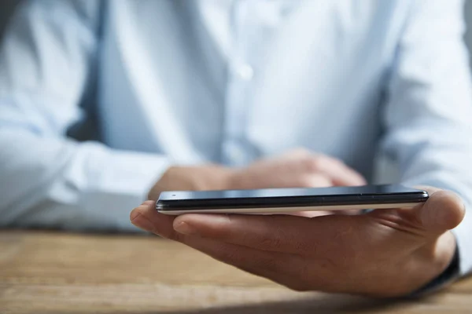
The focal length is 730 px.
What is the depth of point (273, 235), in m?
0.391
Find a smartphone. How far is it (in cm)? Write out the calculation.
Location: (288, 198)
Edge pixels: (156, 203), (427, 196)
Apparent size = √((427 - 156)² + (203 - 196)²) = 271 px
Real size ≈ 14.3 cm
Distance from the camera = focal length × real size / apparent size = 730 × 14.3 / 271 = 38.5 cm
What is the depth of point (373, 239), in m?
0.414
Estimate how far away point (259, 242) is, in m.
0.393
